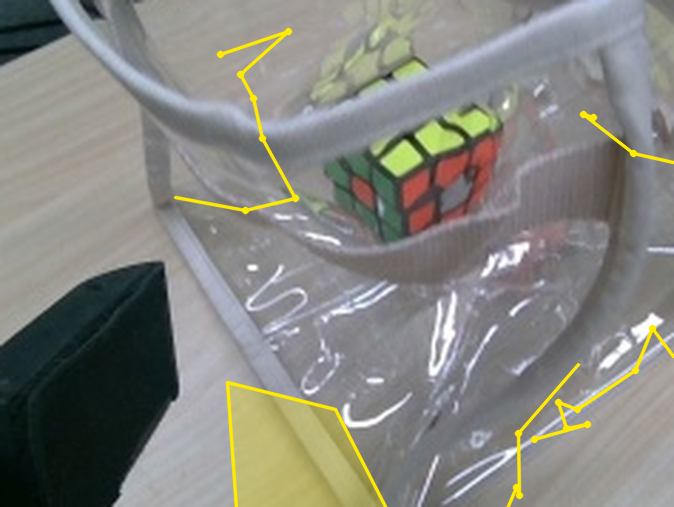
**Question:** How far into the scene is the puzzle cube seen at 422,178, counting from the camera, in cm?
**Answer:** 25.4 cm.

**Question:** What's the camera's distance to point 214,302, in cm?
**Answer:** 28.5 cm.

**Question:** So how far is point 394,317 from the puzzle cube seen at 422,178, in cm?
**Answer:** 6.4 cm.

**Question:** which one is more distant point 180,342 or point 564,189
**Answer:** Point 180,342.

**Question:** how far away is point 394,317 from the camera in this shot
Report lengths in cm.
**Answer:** 27.5 cm.

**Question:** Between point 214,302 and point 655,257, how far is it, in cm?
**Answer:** 20.5 cm.

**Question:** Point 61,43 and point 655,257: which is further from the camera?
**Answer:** Point 61,43.

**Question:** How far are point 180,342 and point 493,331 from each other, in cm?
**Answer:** 14.0 cm.

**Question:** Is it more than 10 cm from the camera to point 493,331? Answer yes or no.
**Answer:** Yes.

